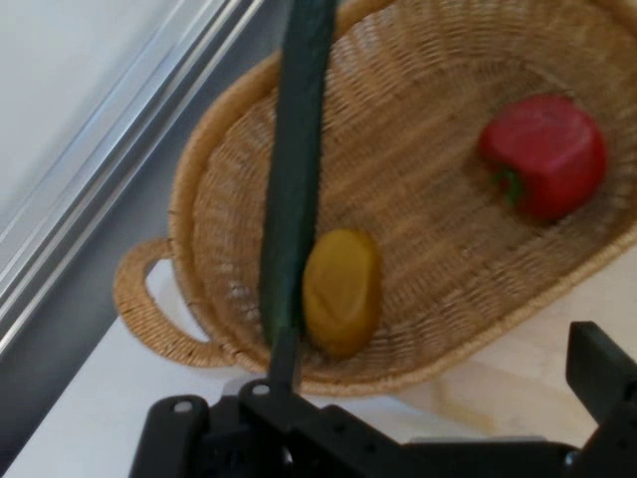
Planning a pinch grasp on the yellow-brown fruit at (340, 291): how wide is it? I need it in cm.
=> 5.4
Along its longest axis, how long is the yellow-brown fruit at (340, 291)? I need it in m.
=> 0.090
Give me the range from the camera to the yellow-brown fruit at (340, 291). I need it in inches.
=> 15.8
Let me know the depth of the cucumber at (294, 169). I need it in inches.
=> 17.0
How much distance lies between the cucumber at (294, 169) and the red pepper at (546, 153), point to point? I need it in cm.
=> 16.9
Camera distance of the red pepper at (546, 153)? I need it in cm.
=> 38.1
